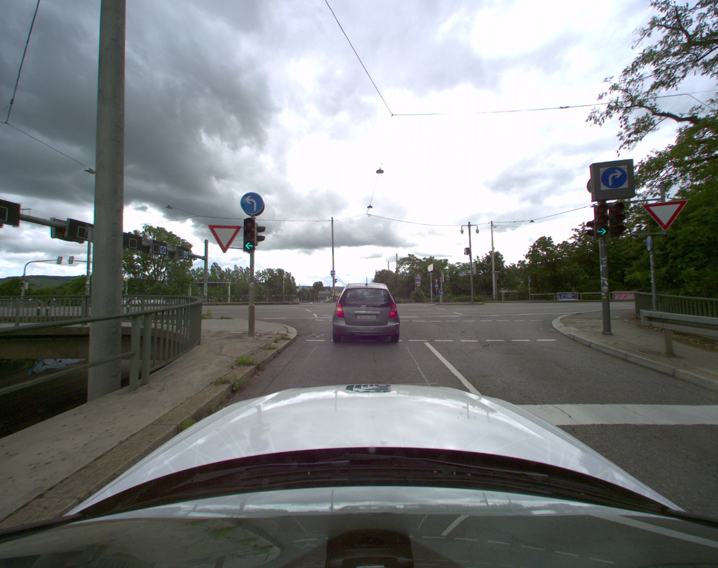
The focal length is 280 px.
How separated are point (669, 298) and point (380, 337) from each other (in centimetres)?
799

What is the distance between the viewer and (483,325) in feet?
33.0

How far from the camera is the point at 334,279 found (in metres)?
38.4

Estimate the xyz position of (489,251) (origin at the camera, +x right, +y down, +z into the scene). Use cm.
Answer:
(1981, -488, 4127)

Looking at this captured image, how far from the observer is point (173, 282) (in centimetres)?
7084

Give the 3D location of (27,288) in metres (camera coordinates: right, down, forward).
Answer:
(-43.74, 0.51, 37.31)

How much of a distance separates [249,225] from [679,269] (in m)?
13.0

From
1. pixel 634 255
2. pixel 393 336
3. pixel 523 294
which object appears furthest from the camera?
pixel 523 294

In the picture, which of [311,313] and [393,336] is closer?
[393,336]

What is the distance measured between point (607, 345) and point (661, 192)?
1074 centimetres

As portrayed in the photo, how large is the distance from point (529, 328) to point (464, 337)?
3.10 metres

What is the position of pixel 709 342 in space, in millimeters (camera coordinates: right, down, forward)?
(7736, 1264, 5936)

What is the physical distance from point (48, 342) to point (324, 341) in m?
11.1

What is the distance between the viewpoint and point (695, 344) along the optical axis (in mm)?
5768

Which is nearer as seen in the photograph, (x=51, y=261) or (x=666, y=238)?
(x=666, y=238)

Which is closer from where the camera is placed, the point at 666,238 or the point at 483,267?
the point at 666,238

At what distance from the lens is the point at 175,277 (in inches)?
2733

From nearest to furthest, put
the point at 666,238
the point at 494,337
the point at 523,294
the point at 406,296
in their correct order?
the point at 494,337
the point at 666,238
the point at 523,294
the point at 406,296

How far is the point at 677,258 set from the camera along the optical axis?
26.4 feet

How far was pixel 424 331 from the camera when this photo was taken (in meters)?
8.95

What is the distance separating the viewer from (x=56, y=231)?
1803cm

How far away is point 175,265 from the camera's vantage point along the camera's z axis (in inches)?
2713

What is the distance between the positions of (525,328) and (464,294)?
34850mm
